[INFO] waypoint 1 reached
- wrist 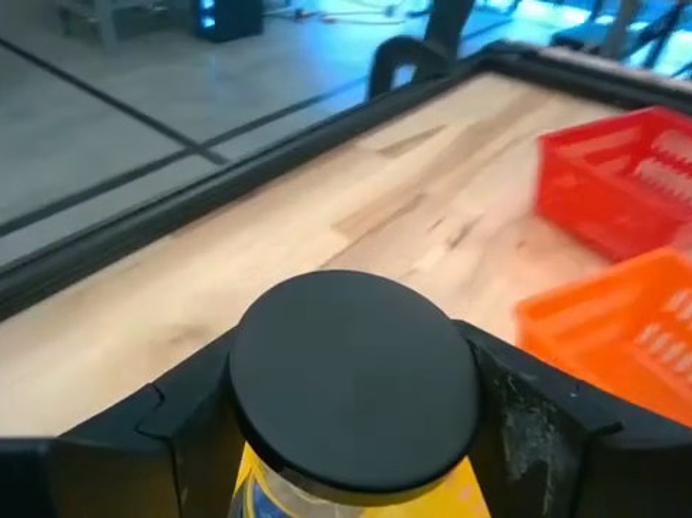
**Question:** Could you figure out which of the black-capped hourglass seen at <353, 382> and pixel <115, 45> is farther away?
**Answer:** pixel <115, 45>

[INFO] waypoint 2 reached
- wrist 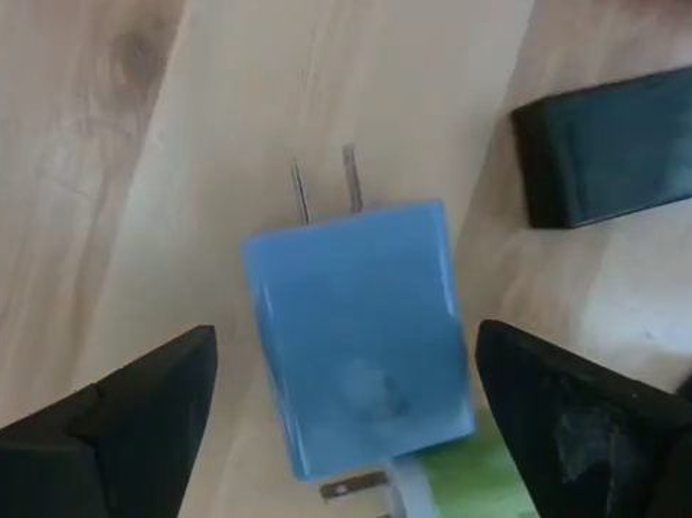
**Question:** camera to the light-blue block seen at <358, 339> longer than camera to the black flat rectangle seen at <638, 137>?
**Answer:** no

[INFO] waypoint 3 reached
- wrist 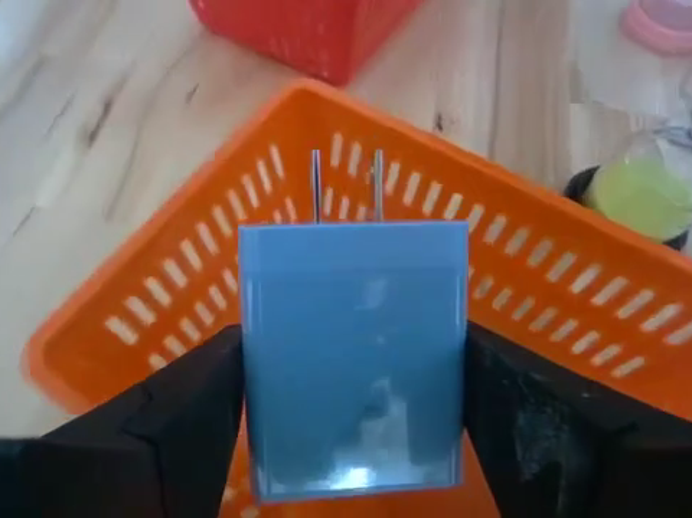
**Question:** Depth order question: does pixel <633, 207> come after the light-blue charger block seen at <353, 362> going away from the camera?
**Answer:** yes

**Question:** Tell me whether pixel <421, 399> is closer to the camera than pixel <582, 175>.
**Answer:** yes

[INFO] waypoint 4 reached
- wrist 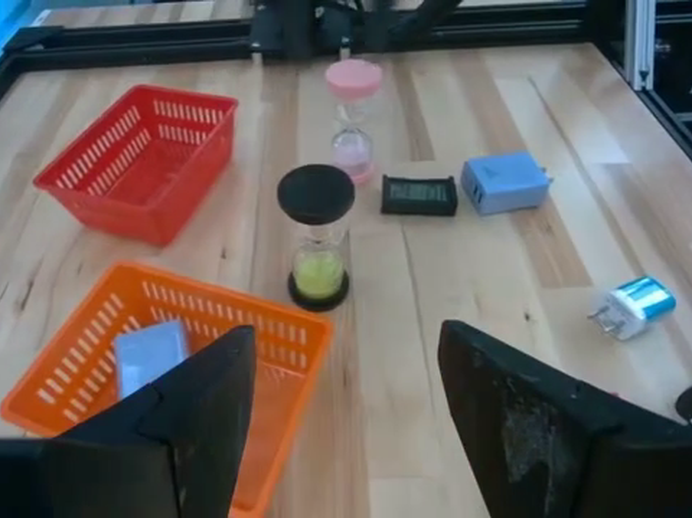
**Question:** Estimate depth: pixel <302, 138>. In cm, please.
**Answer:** approx. 48 cm

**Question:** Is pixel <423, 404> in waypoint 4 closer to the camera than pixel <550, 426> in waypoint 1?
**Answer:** no

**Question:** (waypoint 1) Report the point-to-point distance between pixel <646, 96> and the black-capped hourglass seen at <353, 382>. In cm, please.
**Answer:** approx. 62 cm

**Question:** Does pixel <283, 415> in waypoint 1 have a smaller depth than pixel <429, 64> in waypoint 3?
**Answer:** yes

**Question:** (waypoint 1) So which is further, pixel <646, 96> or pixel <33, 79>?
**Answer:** pixel <33, 79>

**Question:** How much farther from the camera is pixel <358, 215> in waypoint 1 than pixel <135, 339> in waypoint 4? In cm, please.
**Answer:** 6 cm

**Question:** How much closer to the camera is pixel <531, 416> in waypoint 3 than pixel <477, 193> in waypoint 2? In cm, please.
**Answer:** 6 cm

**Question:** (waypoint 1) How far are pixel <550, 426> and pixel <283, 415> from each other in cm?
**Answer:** approx. 4 cm

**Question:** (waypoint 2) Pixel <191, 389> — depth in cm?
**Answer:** approx. 8 cm

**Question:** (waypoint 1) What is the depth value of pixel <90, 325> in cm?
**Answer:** approx. 24 cm

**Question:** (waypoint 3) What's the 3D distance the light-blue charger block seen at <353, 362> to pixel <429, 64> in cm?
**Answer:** approx. 19 cm

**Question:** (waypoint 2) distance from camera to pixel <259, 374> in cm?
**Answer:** approx. 12 cm

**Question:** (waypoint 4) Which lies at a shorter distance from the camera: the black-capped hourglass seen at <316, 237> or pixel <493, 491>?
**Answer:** pixel <493, 491>

